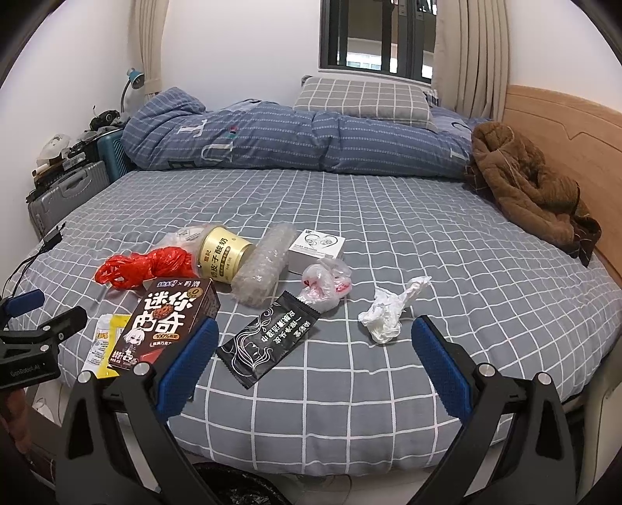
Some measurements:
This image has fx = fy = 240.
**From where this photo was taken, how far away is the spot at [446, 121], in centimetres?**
85.9 centimetres.

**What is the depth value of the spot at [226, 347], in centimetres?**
23.8 centimetres.

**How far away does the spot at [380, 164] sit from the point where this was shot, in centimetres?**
80.8 centimetres.

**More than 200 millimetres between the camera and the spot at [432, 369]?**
Nope.

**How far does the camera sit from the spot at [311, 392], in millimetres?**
208 millimetres.

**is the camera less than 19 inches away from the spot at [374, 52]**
Nope.

